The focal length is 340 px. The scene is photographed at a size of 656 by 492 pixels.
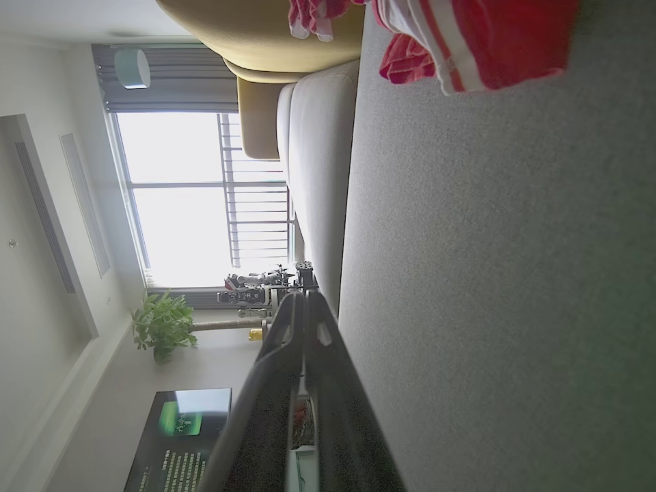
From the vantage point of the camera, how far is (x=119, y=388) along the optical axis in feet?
9.18

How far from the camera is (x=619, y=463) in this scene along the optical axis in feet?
0.38

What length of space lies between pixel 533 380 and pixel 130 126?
3.48 metres

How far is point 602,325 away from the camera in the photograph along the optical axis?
11.8cm

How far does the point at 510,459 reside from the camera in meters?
0.16

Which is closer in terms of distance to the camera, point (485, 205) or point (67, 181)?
point (485, 205)

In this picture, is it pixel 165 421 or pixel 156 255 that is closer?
pixel 165 421

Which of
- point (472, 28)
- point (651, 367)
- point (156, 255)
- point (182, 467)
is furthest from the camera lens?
point (156, 255)

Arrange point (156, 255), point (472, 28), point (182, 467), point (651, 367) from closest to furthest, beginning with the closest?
point (651, 367) → point (472, 28) → point (182, 467) → point (156, 255)

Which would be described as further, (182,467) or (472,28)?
(182,467)

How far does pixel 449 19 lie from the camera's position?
0.492 feet

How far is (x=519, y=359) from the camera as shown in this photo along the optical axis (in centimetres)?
15.1

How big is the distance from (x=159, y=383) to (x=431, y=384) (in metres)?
3.26

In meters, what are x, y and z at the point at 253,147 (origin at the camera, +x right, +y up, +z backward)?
(-0.529, 0.693, -2.336)

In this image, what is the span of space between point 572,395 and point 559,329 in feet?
0.08

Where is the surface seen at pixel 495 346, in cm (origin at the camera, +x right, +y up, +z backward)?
(7.9, -4.7, -16.5)

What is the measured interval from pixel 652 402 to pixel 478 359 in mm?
76

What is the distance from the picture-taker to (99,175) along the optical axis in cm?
285.4

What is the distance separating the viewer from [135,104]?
2.70 meters

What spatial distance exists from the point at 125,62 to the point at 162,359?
2539 mm

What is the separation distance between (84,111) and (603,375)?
3.48 m

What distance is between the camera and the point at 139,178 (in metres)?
3.08

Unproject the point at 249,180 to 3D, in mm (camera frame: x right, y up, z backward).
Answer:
(-764, 637, -3198)
